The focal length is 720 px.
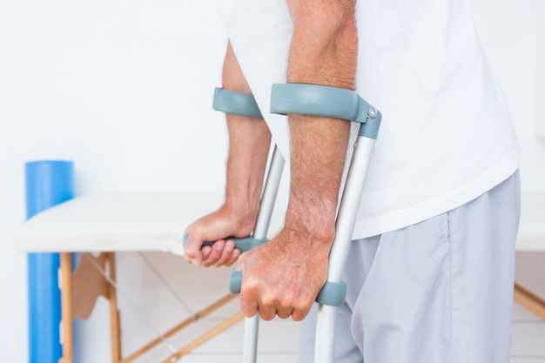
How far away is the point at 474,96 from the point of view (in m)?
0.89

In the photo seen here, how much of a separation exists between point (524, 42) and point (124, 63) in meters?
1.35

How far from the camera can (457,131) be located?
876 mm

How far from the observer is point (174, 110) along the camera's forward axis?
249cm

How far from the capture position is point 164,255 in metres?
2.59

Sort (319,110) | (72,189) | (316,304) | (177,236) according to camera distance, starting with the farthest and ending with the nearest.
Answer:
1. (72,189)
2. (177,236)
3. (316,304)
4. (319,110)

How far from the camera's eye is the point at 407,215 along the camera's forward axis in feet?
2.89

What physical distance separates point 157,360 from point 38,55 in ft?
3.81

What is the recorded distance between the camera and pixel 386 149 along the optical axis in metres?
0.88

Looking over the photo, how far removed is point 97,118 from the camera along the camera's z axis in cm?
251

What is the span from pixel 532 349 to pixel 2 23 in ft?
7.16

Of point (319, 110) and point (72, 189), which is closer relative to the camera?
point (319, 110)

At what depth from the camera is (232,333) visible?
2.61 meters

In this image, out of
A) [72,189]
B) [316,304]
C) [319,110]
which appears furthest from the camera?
[72,189]

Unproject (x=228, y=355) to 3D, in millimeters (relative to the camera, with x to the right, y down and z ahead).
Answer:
(-160, 632, 2605)

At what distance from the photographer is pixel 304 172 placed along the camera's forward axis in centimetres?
81

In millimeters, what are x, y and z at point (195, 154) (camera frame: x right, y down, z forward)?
(-269, -94, 2504)

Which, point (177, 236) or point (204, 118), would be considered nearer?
point (177, 236)

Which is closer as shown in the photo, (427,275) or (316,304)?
(427,275)

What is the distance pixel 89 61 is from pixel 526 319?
1.78 metres

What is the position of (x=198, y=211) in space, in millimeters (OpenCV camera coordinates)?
(-206, 82, 1988)

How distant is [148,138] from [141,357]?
79 cm

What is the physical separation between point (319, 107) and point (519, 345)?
2.05 meters
